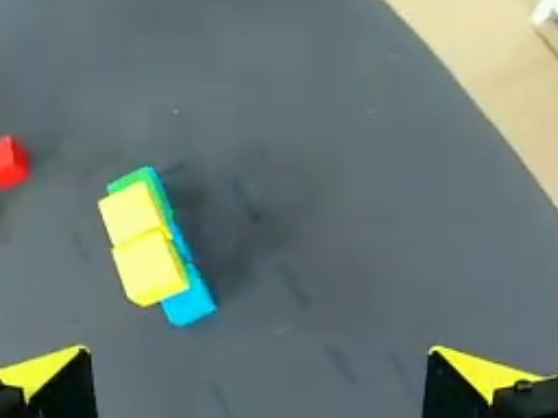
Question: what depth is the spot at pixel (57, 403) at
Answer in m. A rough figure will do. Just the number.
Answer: 0.08

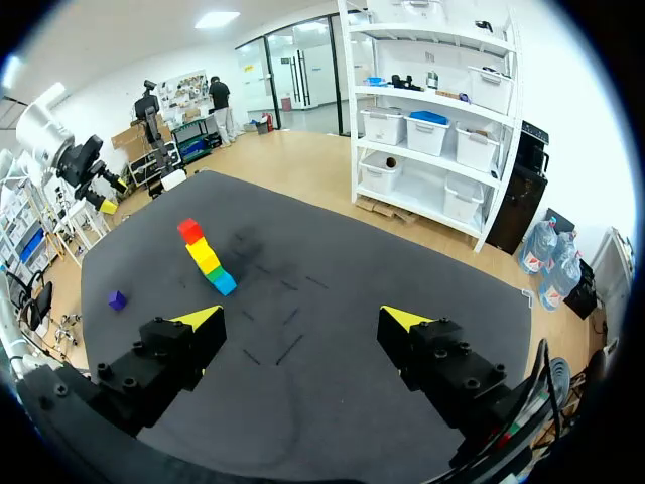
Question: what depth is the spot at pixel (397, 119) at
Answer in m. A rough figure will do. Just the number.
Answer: 1.14

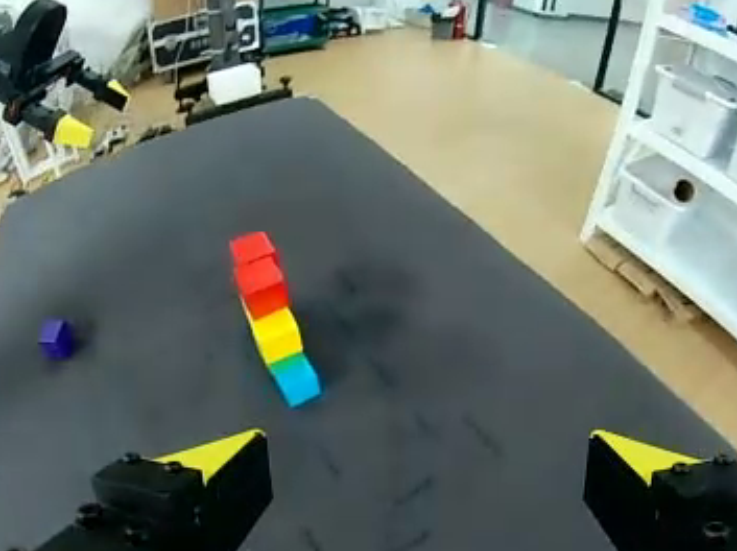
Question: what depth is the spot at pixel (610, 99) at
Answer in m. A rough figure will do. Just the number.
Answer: 2.90

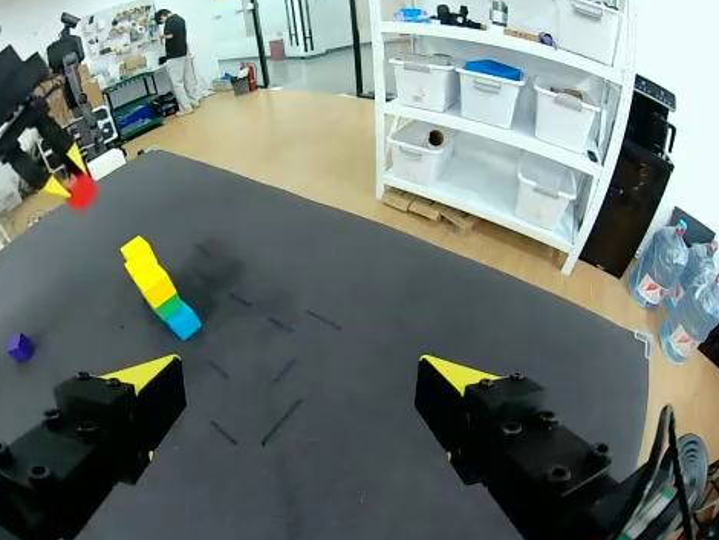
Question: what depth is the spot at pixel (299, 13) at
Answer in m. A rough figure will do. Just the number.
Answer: 2.88

